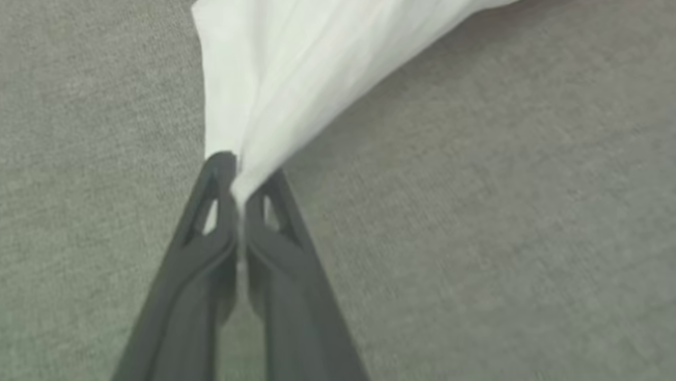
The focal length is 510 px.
Operator: How far back from the lens is the spot at pixel (499,92) (inches)? Answer in JSON.
Robot: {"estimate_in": 7.1}
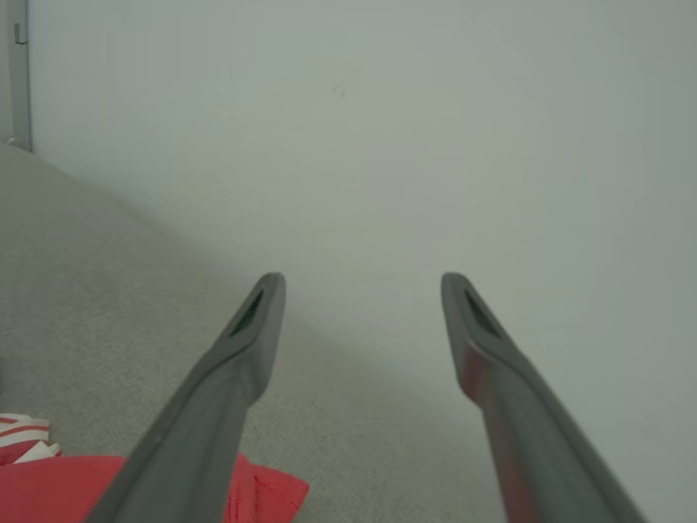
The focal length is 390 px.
Operator: How far back from the lens is the spot at pixel (604,49) (inches)? Answer in JSON.
Robot: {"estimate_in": 15.0}
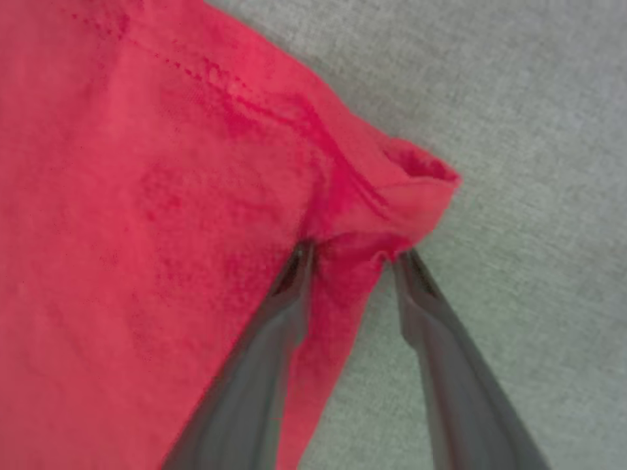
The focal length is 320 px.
Operator: How far back from the lens is the spot at pixel (464,19) (inches)? Answer in JSON.
Robot: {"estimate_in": 3.0}
